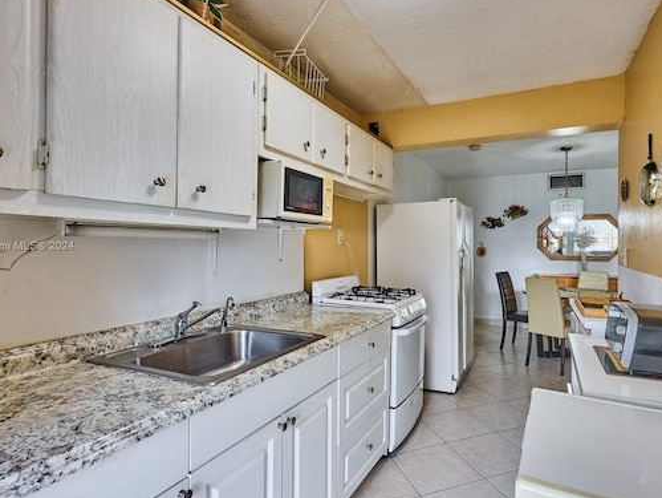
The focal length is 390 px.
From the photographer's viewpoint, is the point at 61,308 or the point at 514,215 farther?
the point at 514,215

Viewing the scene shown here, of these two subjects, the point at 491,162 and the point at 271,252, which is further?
the point at 491,162

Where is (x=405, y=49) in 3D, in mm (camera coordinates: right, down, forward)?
(430, -1151, 2267)

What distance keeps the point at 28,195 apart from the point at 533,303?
14.4 ft

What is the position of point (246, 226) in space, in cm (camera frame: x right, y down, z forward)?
(-36, -10, 165)

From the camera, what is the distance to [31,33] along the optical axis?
0.92 m

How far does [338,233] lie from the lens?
10.1 ft

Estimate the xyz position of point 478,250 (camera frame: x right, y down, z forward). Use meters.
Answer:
(2.38, 0.02, 6.35)

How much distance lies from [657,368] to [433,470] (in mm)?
1392

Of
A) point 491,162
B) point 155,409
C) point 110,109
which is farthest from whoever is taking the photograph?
point 491,162

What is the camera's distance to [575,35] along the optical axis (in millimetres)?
2100

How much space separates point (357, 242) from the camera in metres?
3.39

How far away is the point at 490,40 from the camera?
216 centimetres

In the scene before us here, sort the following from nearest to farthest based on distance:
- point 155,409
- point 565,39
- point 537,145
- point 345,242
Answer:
1. point 155,409
2. point 565,39
3. point 345,242
4. point 537,145

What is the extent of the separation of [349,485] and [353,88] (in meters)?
2.46

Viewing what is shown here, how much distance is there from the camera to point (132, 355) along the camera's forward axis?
1.38 meters

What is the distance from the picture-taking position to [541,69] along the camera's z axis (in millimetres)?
2494

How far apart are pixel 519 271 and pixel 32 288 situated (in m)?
6.23

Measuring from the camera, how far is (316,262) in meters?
2.76

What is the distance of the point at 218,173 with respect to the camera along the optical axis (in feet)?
4.79

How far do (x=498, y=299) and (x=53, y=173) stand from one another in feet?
20.7

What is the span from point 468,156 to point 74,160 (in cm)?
459
